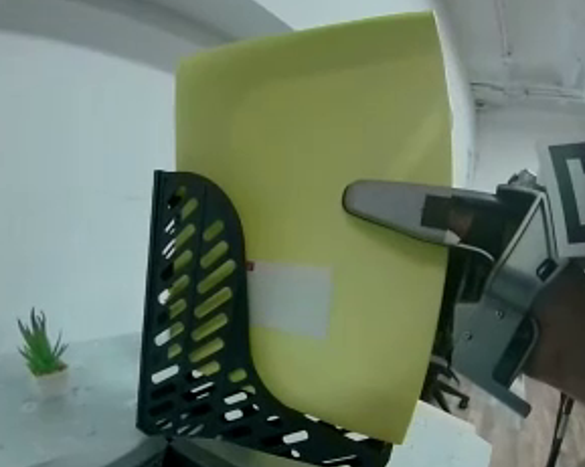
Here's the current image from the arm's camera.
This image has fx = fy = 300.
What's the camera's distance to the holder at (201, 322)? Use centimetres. 26.9 cm
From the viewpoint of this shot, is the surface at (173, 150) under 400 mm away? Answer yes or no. No
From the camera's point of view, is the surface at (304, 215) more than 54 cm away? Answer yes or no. No
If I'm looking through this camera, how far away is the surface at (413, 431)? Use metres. 0.445 m
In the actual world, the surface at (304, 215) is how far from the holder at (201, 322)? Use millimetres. 135 mm
